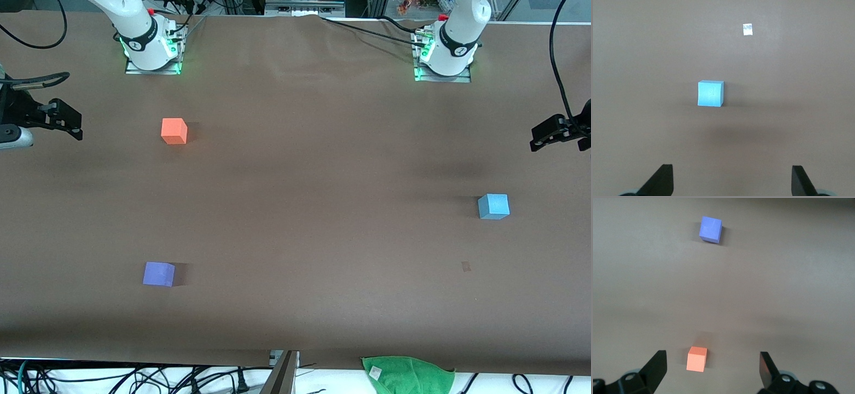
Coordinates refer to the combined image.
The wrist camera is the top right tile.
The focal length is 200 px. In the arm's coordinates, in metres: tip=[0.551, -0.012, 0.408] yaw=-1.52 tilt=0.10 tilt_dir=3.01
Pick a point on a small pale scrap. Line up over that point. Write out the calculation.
Small pale scrap: at (748, 29)
Where the gripper would land: (744, 87)
Gap right in the image ≈ 0.011 m
Gap up in the image ≈ 0.160 m
Image right, in the arm's axes = (cos(yaw), sin(yaw)) = (cos(-1.52), sin(-1.52)) = (0.051, -0.999)
Image up, in the arm's axes = (-sin(yaw), cos(yaw)) = (0.999, 0.051)
Move = gap right · image right + gap up · image up = 0.011 · (0.051, -0.999) + 0.160 · (0.999, 0.051) = (0.160, -0.003) m
Goal = tip + move = (0.551, -0.012) + (0.160, -0.003) = (0.711, -0.015) m
Length of the move = √(0.160² + (-0.003)²) = 0.160 m
Already lined up (within 0.02 m)? 0.160 ≥ 0.02, so no
